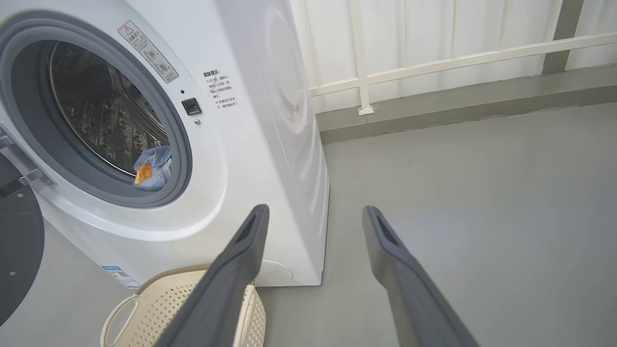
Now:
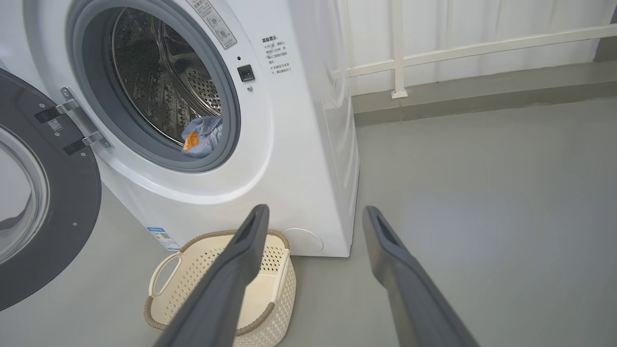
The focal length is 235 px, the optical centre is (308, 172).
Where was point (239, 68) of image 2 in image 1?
[183, 102]
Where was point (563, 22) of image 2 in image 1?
[512, 39]
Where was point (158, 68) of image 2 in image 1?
[111, 94]
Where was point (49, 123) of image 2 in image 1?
out of view
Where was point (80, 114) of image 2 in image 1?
[16, 152]
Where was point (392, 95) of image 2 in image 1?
[359, 112]
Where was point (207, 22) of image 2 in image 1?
[144, 55]
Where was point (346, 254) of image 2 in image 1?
[317, 282]
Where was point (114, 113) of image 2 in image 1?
[54, 148]
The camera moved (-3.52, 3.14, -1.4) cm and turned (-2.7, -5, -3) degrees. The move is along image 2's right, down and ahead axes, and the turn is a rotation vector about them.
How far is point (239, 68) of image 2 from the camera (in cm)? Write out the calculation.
Same point in image 1: (183, 102)
Lens distortion: small
Without the rotation = (183, 102) rotated by (2.7, 5, 3) degrees = (210, 87)
Disparity in x = 210 - 239 = -29 px
Pixels from centre = 210 - 308 = -98 px
Depth = (focal length * move right - pixels from centre * move ahead) / disparity = (235 * (-3.52) - (-98) * (-1.4)) / (-29) = (-827.2 - 137.2) / (-29) = -964.4 / (-29) = 33.3 cm
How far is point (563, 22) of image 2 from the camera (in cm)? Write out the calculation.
Same point in image 1: (512, 39)
Lens distortion: too large to triangulate
Depth: about 78.9 cm
